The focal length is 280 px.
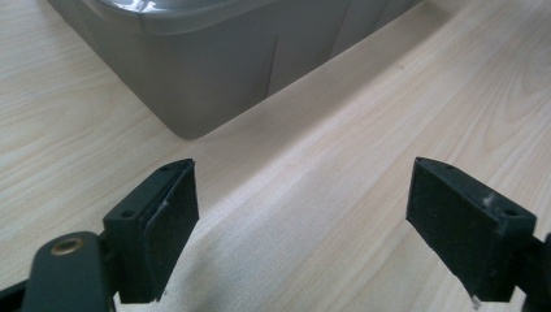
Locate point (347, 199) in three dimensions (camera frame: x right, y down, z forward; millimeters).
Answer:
(38, 23, 147)

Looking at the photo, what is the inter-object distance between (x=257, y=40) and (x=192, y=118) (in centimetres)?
4.8

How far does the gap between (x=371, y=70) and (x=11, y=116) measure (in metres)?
0.220

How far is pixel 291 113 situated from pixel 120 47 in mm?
95

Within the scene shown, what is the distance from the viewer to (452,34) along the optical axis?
0.248 m

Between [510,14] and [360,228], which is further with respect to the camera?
[510,14]

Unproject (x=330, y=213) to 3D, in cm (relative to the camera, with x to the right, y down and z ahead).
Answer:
(2.8, 2.9, 14.2)

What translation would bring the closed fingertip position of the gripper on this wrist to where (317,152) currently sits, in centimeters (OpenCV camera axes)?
(1.4, -0.9, 4.7)

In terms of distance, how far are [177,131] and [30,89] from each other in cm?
9.0

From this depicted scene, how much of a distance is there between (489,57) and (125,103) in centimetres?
28.1

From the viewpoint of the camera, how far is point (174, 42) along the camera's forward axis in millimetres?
95

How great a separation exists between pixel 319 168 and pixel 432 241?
7.6 centimetres

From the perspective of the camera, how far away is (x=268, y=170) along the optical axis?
0.150 meters

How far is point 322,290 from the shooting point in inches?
4.82

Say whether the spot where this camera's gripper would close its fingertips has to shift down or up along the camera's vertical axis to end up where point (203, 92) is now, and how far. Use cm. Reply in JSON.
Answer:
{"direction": "up", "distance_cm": 3.6}

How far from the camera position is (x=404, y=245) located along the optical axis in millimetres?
138

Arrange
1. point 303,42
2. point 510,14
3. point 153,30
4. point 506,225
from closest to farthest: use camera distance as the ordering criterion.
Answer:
point 506,225 < point 153,30 < point 303,42 < point 510,14

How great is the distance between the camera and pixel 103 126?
0.493ft

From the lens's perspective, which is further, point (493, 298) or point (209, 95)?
point (209, 95)

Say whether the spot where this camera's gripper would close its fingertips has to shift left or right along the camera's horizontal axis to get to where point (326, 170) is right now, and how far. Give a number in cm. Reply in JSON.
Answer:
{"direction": "right", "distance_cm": 1.8}

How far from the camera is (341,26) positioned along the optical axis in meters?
0.175

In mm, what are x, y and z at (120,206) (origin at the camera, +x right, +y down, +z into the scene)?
(-37, 12, 67)

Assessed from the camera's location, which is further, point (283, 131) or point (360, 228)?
point (283, 131)

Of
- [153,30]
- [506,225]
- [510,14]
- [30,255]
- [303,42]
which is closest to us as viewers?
[506,225]

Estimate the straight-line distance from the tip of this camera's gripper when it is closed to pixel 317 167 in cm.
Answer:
4.4

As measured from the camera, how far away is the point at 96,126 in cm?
15.0

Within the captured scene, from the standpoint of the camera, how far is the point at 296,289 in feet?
0.398
